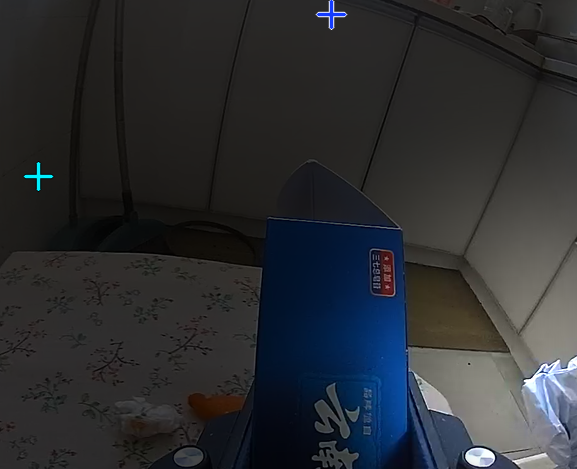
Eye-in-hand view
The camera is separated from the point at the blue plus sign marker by 83.0 cm.
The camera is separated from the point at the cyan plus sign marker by 74.4 cm.
